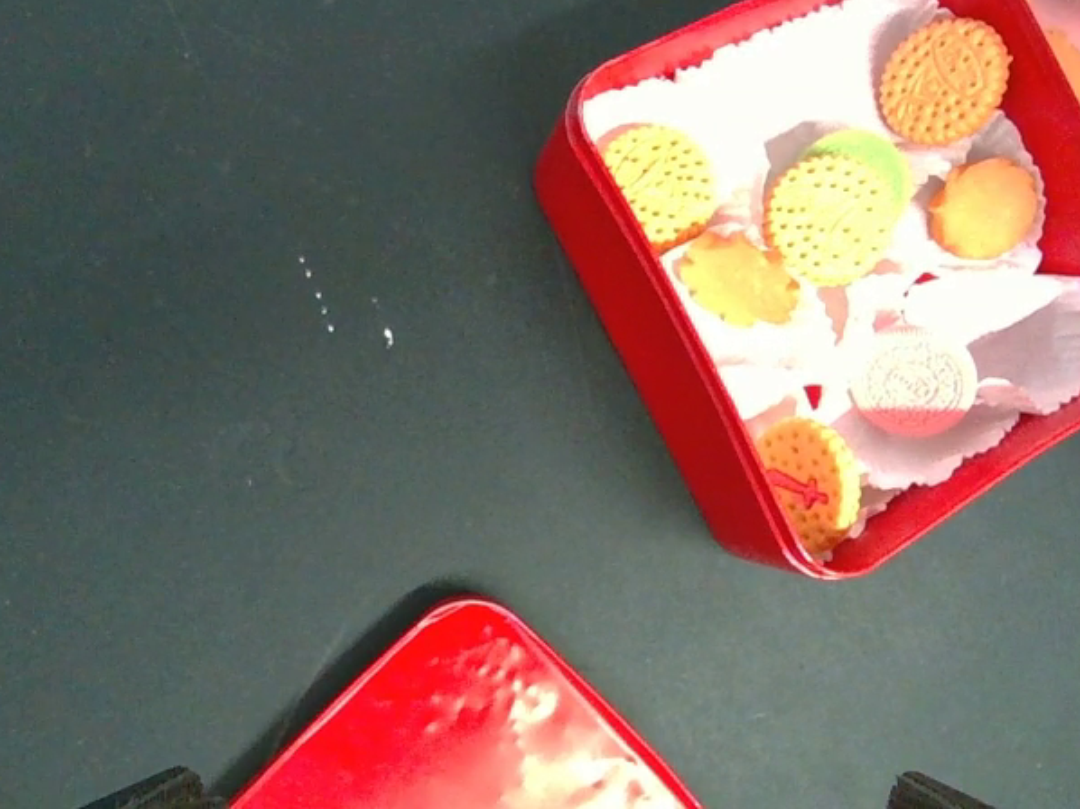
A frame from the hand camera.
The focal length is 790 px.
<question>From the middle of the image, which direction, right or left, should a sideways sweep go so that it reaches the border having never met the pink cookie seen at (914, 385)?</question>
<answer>left</answer>
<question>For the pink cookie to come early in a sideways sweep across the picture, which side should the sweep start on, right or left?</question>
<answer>right</answer>
